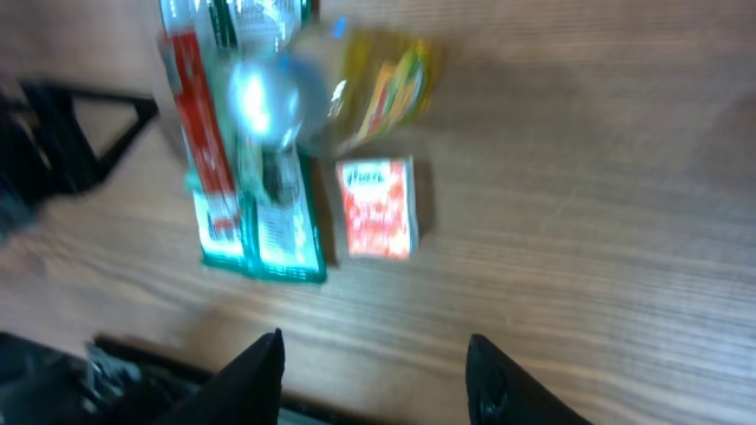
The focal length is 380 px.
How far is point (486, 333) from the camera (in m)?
0.316
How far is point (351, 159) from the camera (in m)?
0.305
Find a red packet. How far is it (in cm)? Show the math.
Position in the image: (376, 181)
Opposite edges: (373, 160), (381, 256)
Apparent size = √((381 - 373)² + (256 - 160)²) = 96 px
Real size ≈ 7.5 cm
Distance from the camera = focal length · real size / apparent size = 380 · 7.5 / 96 = 29.7 cm
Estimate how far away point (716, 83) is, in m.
0.209
